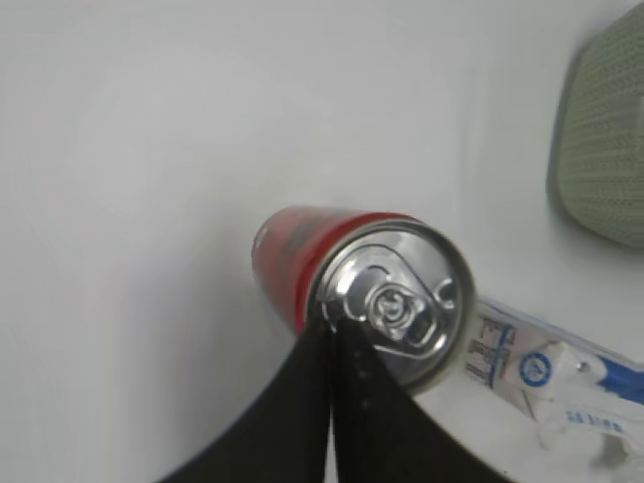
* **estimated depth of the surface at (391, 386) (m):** 0.09
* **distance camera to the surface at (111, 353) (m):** 0.26
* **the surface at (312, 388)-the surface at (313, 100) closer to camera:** surface at (312, 388)
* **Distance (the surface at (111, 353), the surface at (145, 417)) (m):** 0.04
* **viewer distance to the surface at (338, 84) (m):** 0.28
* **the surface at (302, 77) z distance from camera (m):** 0.27
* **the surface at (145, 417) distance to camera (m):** 0.27
